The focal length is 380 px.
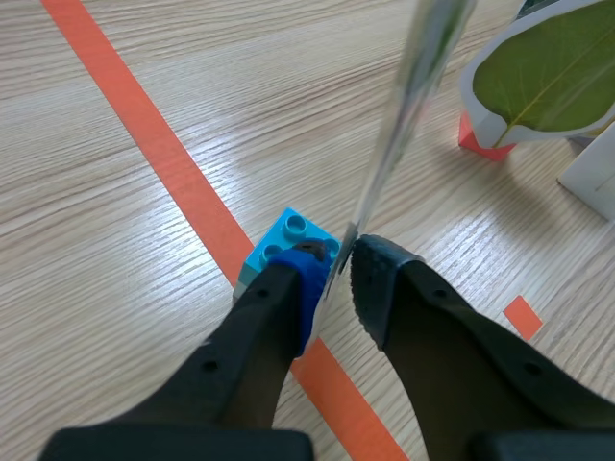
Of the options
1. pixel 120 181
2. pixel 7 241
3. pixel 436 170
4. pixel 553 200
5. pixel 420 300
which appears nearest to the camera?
pixel 420 300

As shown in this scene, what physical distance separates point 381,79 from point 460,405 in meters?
0.236

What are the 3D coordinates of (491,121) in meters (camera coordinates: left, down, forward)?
(-0.112, -0.073, 0.234)

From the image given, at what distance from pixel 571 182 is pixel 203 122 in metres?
0.259

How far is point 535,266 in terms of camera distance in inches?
9.23

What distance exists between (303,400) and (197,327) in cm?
5.6

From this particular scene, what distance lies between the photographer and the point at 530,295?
0.224 metres

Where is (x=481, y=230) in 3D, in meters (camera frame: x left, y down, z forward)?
(-0.107, -0.005, 0.235)

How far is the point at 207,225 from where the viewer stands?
0.613 ft

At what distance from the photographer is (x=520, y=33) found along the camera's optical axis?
19.4cm

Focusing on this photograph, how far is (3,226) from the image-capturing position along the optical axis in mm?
161

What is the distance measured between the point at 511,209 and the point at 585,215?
6.7 cm

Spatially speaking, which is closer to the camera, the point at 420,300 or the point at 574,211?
the point at 420,300

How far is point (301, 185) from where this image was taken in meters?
0.212

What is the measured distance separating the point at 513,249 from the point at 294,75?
0.180 m

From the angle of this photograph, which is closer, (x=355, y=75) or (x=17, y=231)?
(x=17, y=231)

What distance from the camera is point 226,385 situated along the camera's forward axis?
0.077 m

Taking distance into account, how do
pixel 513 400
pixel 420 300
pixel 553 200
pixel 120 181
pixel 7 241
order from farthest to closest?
pixel 553 200 → pixel 120 181 → pixel 7 241 → pixel 420 300 → pixel 513 400

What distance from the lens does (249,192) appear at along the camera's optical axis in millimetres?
201

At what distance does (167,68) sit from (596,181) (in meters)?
0.296

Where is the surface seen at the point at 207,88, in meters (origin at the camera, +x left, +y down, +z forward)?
(0.062, -0.089, 0.224)

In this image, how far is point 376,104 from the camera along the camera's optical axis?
0.258 meters

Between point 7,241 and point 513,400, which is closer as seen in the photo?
point 513,400
